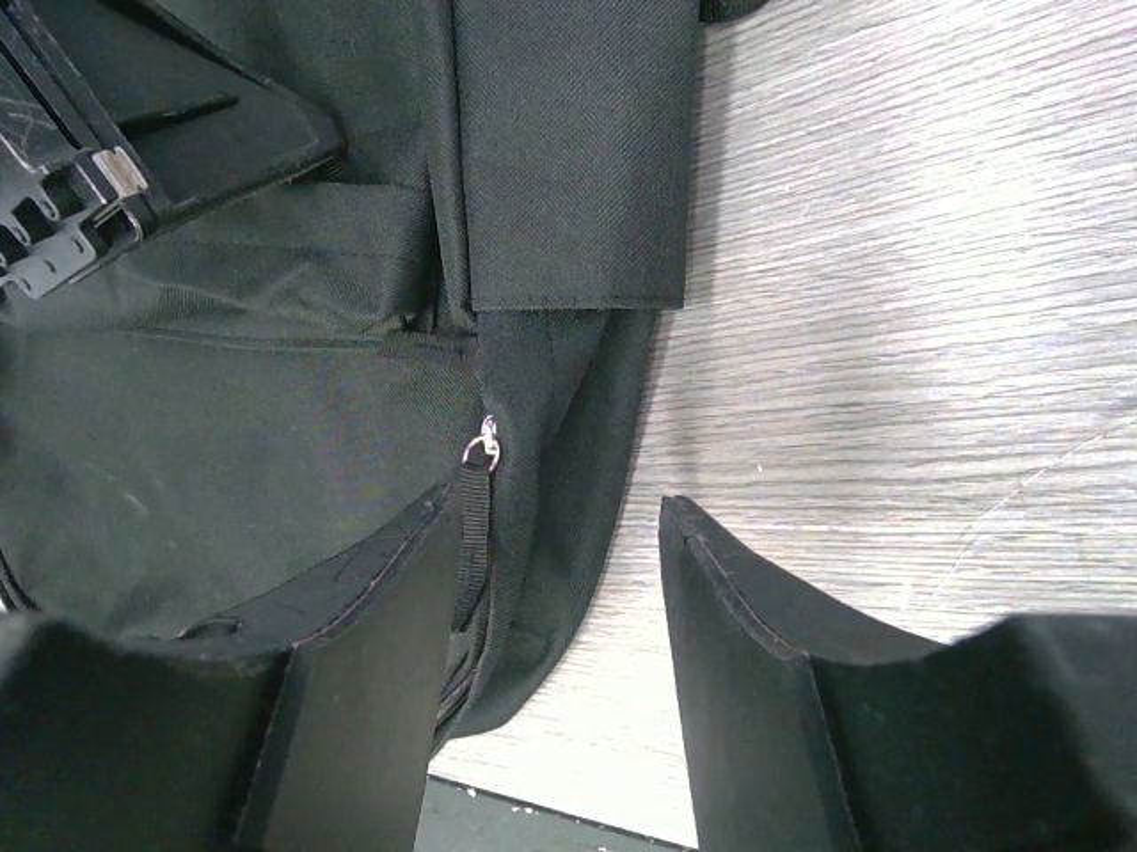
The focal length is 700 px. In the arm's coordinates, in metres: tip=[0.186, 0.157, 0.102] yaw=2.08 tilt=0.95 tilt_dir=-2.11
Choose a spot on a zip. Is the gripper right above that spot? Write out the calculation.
Zip: at (484, 451)
Where the gripper would land: (722, 461)
Offset right in the picture ≈ -0.039 m
Offset up in the picture ≈ 0.008 m
Picture right, in the arm's axes = (cos(yaw), sin(yaw)) = (cos(2.08), sin(2.08)) = (-0.487, 0.873)
Picture up, in the arm's axes = (-sin(yaw), cos(yaw)) = (-0.873, -0.487)
Move = offset right × picture right + offset up × picture up = -0.039 × (-0.487, 0.873) + 0.008 × (-0.873, -0.487) = (0.012, -0.038) m
Target = tip + move = (0.186, 0.157) + (0.012, -0.038) = (0.198, 0.119) m
Distance to move = √(0.012² + (-0.038)²) = 0.040 m
Lined up (within 0.02 m)? 0.040 ≥ 0.02, so no
